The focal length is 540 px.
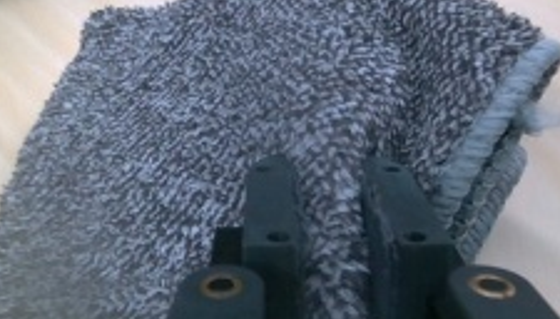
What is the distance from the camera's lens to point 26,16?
0.231 m

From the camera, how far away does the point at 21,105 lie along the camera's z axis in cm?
20.4

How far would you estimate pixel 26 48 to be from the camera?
0.724 ft

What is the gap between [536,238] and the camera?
14.9 centimetres

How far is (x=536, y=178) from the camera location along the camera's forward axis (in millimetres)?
159

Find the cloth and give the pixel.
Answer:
[197,93]

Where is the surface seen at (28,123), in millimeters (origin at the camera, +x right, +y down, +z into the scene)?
(-93, -13, 199)

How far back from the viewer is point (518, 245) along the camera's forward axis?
0.149m

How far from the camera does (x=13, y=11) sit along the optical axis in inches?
9.22

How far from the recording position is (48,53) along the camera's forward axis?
21.7 cm
